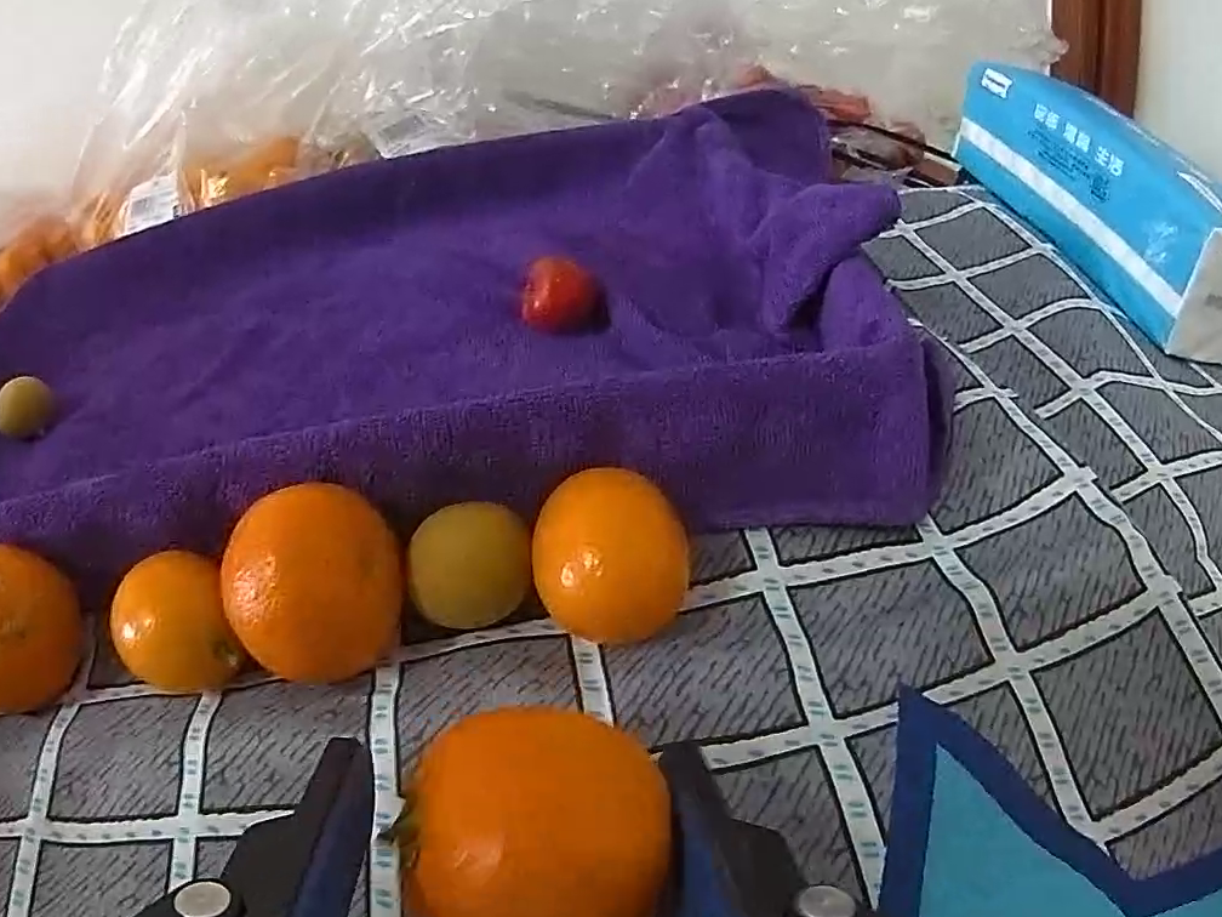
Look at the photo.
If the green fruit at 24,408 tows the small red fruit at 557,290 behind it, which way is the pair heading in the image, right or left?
left
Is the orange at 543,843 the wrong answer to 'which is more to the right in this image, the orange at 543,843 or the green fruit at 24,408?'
no
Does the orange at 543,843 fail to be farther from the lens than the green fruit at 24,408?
yes
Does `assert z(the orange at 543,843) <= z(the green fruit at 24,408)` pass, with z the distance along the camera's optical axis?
yes
